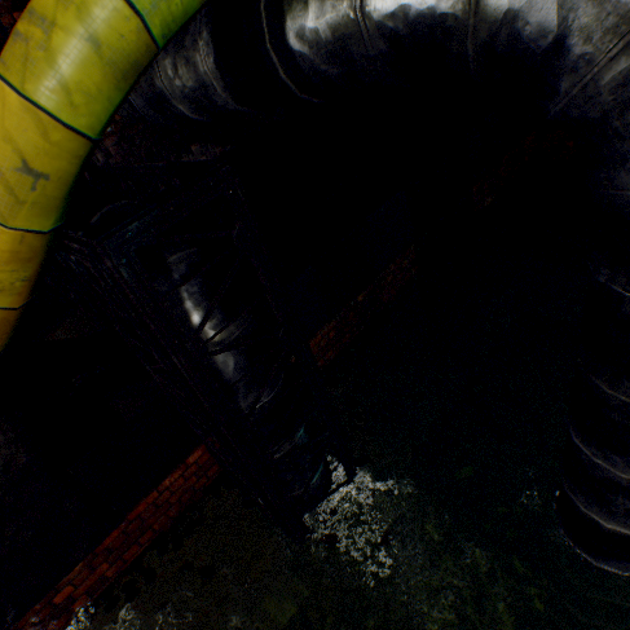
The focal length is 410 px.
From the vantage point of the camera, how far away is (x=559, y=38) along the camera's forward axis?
1208 millimetres

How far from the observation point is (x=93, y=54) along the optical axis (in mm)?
1544

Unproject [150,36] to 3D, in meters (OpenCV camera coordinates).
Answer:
(-0.65, -1.08, 1.66)

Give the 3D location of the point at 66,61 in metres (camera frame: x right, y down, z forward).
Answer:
(-0.91, -0.91, 1.51)

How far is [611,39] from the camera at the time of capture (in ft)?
3.75

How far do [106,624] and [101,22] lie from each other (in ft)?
14.0

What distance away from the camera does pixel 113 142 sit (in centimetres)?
461

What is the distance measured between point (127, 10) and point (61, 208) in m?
0.83

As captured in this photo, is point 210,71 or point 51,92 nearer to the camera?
point 51,92

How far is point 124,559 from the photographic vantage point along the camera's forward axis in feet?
10.8

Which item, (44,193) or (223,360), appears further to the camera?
(223,360)

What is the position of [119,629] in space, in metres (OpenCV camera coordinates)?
(-1.76, 2.83, 3.42)

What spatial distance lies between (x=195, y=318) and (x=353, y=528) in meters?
2.57

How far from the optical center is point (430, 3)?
4.44 feet

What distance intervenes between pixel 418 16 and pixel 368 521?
12.3ft

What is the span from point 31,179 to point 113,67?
1.77 ft

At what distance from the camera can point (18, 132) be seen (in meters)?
1.55

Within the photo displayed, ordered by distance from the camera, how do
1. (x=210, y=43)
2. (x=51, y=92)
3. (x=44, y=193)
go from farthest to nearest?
(x=210, y=43)
(x=44, y=193)
(x=51, y=92)

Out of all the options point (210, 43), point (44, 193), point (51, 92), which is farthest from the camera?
point (210, 43)

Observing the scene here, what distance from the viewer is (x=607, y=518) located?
2230 mm

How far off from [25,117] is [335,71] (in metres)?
1.21

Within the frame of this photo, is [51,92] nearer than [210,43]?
Yes

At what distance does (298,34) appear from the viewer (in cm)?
171
